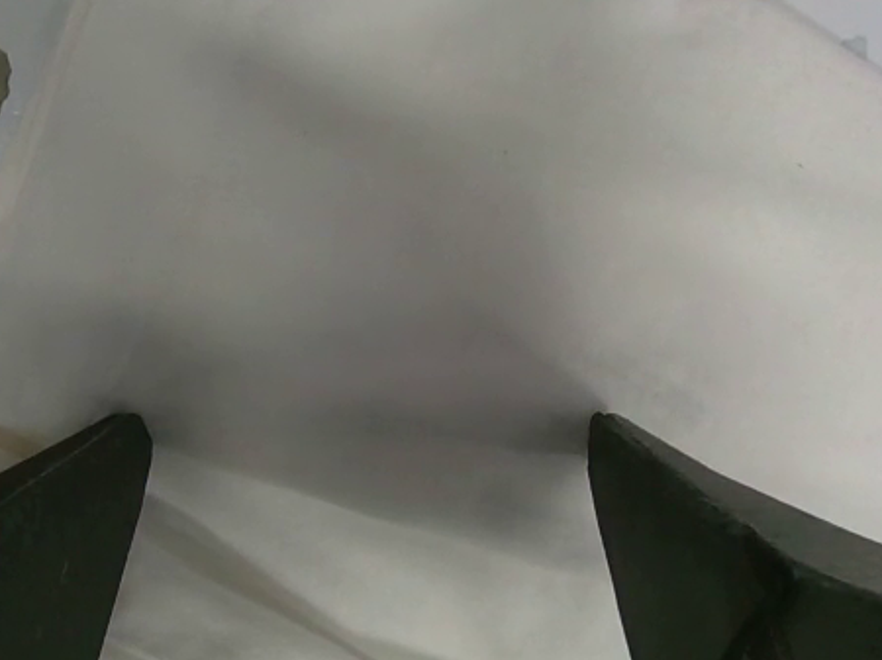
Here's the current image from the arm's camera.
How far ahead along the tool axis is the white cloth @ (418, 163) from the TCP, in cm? 3.2 centimetres
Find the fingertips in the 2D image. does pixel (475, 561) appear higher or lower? lower
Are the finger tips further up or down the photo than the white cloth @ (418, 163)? down
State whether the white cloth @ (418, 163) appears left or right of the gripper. right
